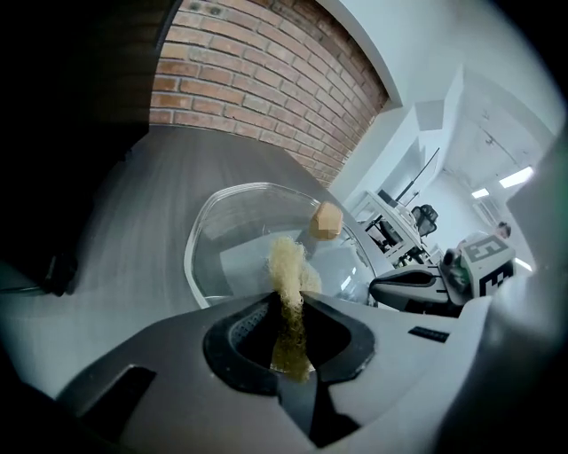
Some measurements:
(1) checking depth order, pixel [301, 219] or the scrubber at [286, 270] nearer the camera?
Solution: scrubber at [286, 270]
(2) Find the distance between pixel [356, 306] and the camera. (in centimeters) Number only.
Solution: 6.4
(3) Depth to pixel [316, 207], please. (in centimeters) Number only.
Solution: 32.0
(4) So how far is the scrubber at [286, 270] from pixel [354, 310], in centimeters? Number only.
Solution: 4.7
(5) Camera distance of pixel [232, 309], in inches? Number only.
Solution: 2.6
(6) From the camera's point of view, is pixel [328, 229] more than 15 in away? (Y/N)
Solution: N
